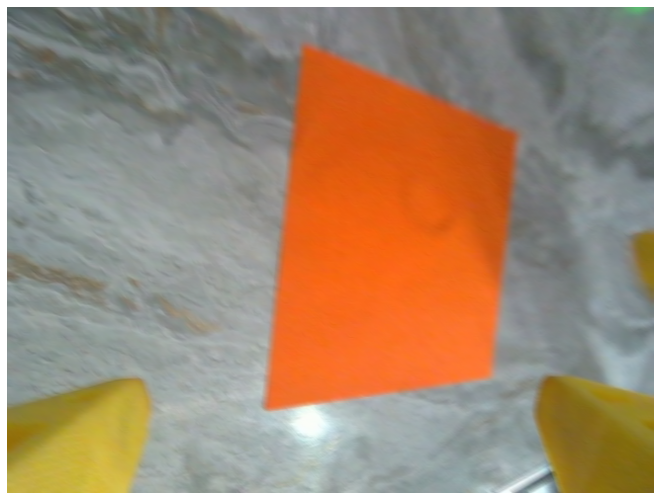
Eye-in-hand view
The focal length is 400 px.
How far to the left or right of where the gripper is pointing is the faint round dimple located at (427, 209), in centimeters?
It comes to 5.8cm right.

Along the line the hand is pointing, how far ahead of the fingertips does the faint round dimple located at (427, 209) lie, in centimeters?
18.3cm in the pointing direction.

